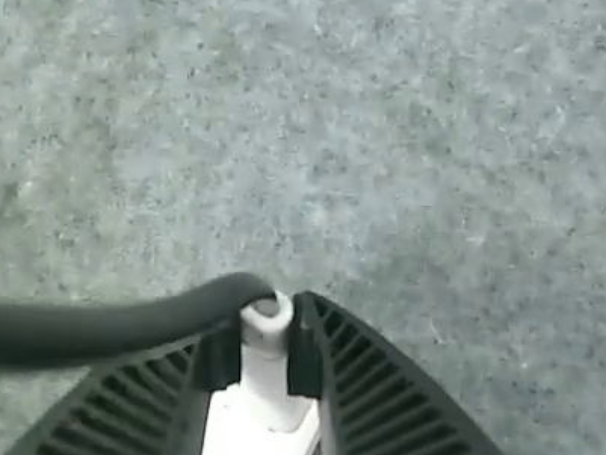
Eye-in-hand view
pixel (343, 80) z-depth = 19 centimetres
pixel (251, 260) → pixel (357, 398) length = 9 centimetres
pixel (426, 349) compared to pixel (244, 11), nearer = Pixel (426, 349)
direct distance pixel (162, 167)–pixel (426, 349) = 9 centimetres
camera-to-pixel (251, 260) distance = 18 centimetres
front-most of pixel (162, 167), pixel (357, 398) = Pixel (357, 398)
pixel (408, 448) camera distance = 9 centimetres
